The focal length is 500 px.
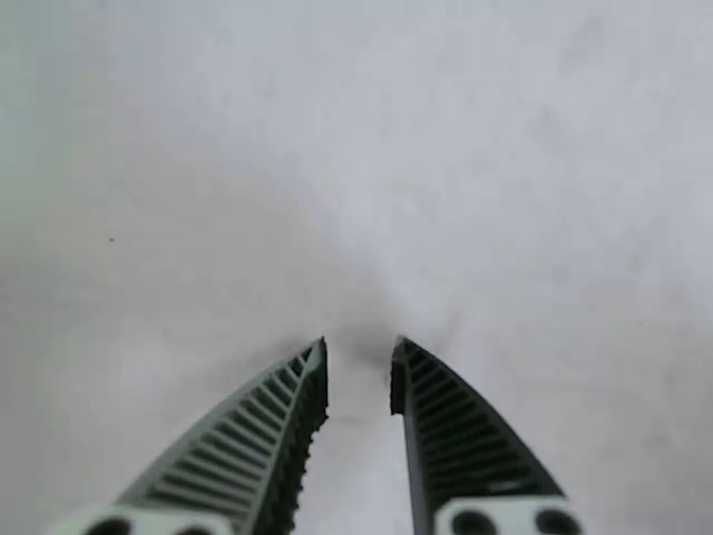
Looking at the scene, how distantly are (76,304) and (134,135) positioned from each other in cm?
4.6

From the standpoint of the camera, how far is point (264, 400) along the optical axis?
0.341 feet

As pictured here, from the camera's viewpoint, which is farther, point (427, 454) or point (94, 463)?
point (94, 463)

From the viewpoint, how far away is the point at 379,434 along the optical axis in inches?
5.26

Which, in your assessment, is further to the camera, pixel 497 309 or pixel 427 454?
pixel 497 309

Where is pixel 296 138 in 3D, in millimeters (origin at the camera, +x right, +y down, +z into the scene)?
(-14, -31, 121)

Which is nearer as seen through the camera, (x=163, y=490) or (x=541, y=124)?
(x=163, y=490)

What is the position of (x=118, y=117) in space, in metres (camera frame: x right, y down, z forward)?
(-0.057, -0.036, 0.122)

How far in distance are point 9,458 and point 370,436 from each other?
0.101 meters

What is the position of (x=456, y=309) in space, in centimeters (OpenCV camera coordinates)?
(2.5, 1.0, 12.7)

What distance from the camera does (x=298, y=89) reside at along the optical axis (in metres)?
0.119

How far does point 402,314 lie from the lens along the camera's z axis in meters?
0.128

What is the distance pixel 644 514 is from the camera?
0.441ft

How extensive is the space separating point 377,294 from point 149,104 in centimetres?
7.2

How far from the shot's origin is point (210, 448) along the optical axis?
8.9cm

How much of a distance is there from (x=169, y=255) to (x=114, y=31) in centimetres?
5.4

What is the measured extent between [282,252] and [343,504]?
71mm

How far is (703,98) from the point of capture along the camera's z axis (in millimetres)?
116

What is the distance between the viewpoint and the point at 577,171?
12.0cm

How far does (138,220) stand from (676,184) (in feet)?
0.428

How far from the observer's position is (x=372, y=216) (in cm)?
12.4
